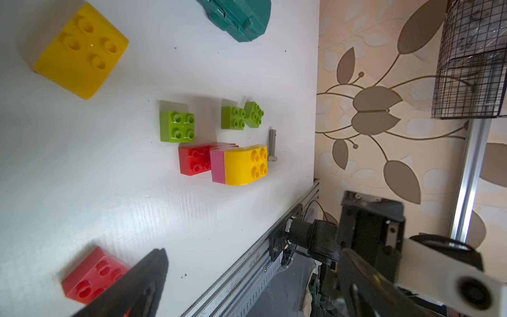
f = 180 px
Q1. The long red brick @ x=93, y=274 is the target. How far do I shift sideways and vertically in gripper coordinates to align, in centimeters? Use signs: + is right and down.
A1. -13.1, 5.6

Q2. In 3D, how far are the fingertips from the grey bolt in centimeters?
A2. 29.4

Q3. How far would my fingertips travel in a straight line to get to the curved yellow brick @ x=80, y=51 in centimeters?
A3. 17.7

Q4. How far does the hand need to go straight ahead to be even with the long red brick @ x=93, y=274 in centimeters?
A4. 2.7

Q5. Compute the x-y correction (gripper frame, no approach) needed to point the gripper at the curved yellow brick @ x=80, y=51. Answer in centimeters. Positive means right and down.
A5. -12.4, -9.5

